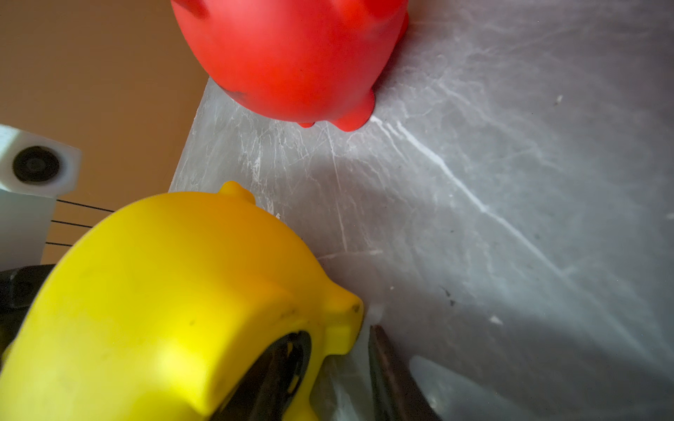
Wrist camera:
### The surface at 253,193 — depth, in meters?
about 0.209 metres

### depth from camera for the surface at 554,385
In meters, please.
about 0.063 metres

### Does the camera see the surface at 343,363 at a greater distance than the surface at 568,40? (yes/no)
yes

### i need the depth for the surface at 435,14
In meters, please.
about 0.121 metres

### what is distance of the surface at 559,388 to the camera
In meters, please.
about 0.062 metres

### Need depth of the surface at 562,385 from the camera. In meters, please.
about 0.062 metres

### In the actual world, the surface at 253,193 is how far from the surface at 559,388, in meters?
about 0.202 metres

